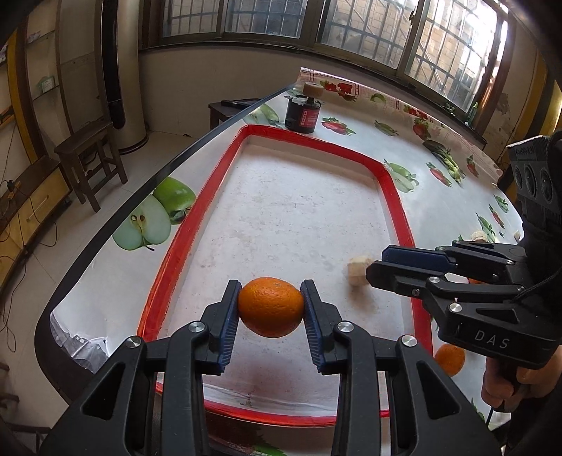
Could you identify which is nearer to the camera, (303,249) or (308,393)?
(308,393)

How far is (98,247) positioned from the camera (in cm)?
14.4

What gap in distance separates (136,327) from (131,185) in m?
1.489

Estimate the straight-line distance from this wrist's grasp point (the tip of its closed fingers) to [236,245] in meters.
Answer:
0.064

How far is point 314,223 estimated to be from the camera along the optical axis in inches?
8.45

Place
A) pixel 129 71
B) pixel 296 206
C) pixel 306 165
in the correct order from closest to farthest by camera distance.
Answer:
pixel 296 206 → pixel 306 165 → pixel 129 71

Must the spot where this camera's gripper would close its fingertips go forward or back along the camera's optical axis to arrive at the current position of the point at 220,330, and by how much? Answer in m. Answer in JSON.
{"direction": "back", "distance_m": 0.053}

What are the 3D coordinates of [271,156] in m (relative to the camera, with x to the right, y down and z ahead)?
(0.002, -0.098, 0.278)

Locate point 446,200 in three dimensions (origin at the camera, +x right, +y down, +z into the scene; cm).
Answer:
(34.2, -5.7, 31.3)

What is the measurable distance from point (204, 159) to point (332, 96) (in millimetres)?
463

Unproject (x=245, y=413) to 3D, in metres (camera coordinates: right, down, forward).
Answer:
(-0.013, 0.099, 0.085)

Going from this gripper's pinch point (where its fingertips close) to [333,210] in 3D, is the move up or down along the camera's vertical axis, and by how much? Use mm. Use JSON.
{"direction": "up", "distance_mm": 56}

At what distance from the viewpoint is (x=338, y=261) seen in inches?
7.49

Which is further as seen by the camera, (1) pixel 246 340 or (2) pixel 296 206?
(2) pixel 296 206

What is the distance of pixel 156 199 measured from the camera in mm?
185

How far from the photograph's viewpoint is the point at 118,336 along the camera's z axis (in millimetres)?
114

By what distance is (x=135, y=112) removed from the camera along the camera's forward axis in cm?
134.7

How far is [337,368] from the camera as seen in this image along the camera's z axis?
0.213 feet

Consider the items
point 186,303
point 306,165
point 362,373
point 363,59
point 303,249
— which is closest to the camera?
point 362,373

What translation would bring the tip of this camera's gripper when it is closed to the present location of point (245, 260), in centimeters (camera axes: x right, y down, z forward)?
(-2.0, -1.0, 4.5)

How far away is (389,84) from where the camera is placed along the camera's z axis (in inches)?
37.39

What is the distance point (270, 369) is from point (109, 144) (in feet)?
5.011

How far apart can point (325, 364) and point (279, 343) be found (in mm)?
81

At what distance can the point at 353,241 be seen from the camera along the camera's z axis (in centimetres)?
20.8

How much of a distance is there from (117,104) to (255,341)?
1.876m

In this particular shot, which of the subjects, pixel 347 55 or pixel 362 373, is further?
pixel 347 55

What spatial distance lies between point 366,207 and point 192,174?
20.6 cm
